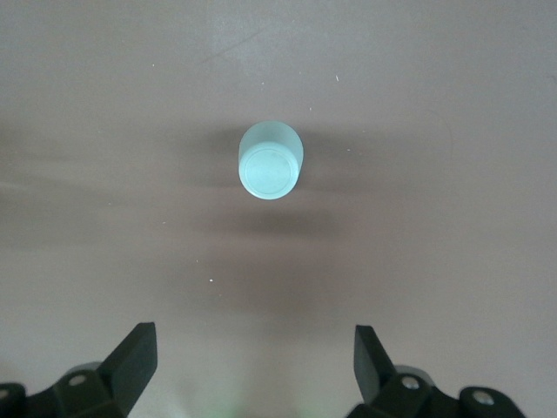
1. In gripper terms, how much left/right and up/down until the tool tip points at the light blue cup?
right by 0.4 cm; up by 9.9 cm
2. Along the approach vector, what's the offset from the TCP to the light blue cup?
15.5 cm
